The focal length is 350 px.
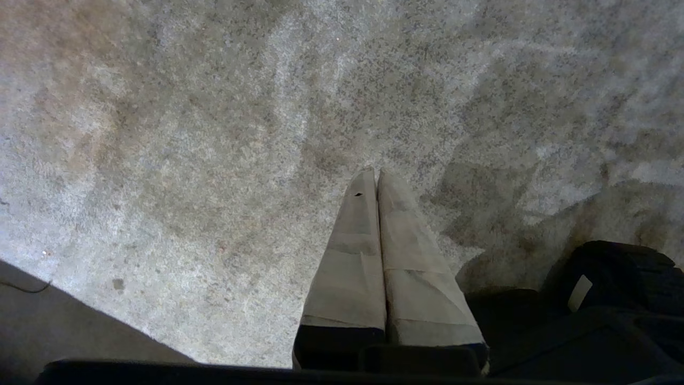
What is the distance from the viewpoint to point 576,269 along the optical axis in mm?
438

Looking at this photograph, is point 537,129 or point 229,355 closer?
point 537,129

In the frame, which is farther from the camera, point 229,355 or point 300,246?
point 229,355

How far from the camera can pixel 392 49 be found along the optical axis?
1.235 feet

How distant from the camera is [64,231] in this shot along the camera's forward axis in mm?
495

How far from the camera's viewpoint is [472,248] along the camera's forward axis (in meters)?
0.471

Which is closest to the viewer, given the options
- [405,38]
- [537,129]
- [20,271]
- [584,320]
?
[584,320]

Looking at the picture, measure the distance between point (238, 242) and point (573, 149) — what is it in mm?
444

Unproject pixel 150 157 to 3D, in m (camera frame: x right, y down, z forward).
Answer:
(-0.244, -0.050, 0.440)

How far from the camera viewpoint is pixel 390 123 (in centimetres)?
40.8

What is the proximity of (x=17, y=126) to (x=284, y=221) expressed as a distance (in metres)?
0.353

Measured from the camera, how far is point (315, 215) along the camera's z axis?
1.514ft

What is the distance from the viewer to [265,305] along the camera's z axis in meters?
0.526

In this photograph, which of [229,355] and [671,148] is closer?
[671,148]

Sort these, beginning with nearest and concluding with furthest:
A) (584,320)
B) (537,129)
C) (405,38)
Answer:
(584,320), (405,38), (537,129)

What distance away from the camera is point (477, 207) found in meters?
0.446

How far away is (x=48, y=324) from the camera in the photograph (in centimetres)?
56.9

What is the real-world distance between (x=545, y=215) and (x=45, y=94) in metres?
0.639

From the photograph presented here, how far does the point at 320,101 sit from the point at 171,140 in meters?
0.194

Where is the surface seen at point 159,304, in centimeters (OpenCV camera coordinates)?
(-28.4, 16.8, 53.8)

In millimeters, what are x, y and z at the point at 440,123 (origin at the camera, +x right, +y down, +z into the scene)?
(115, -86, 406)

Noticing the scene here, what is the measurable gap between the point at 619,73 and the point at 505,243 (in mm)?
232

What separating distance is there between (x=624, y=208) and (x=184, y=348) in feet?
2.229
